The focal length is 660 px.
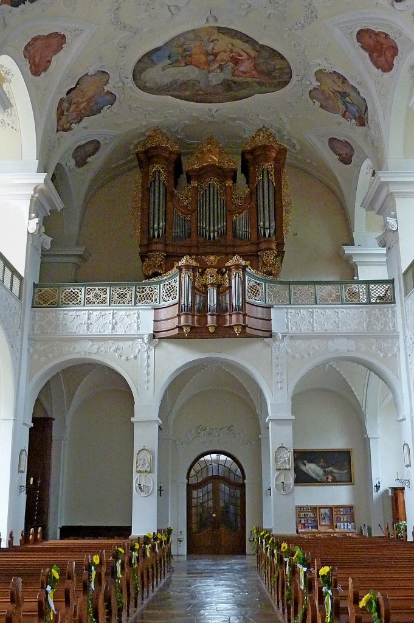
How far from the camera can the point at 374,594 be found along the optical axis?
532 centimetres

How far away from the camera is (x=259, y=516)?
19688mm

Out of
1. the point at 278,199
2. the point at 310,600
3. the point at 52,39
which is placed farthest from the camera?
the point at 278,199

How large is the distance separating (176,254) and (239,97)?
471 cm

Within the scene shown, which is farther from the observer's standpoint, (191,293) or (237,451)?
(237,451)

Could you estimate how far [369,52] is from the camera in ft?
48.7

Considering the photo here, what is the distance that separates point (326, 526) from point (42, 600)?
14.7m

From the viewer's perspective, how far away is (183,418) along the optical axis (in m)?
20.6

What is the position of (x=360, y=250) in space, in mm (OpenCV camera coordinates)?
(4480, -1780, 19344)

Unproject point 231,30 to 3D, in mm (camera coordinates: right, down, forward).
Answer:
(575, -6649, 15703)

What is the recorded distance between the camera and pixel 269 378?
50.8 feet

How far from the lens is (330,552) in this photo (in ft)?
33.6

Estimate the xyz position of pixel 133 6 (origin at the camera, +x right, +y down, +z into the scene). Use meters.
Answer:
(-1.62, -6.71, 14.62)

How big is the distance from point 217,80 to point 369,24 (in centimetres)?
453

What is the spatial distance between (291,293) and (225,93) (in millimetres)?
6004

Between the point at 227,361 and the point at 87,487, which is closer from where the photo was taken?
the point at 227,361

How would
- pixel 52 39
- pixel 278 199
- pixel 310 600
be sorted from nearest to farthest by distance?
pixel 310 600
pixel 52 39
pixel 278 199

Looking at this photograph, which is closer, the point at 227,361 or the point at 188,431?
the point at 227,361

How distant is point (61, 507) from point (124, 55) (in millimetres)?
12387

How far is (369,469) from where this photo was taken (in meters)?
19.4

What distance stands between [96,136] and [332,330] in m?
8.52

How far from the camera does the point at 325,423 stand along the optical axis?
20250 millimetres

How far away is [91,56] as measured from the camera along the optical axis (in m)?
15.6
